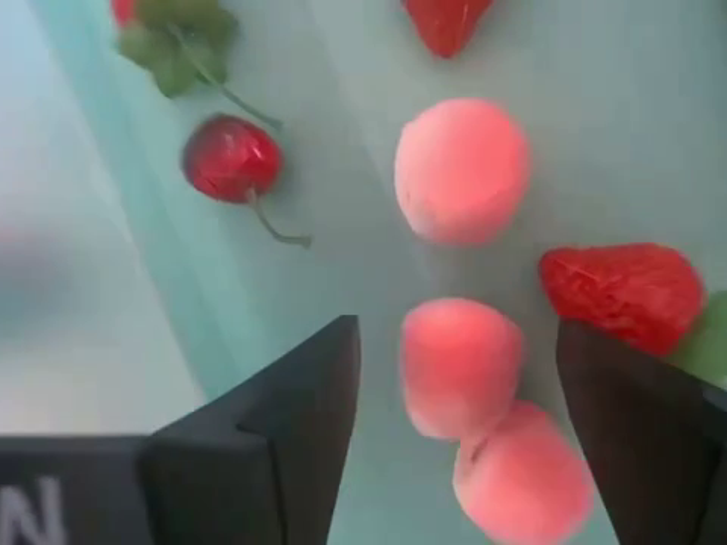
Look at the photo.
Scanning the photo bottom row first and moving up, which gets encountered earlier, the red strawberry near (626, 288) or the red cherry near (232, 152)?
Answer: the red strawberry
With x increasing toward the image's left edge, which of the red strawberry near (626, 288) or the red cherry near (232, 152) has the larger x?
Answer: the red cherry
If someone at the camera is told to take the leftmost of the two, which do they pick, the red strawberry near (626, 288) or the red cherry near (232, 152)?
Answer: the red cherry
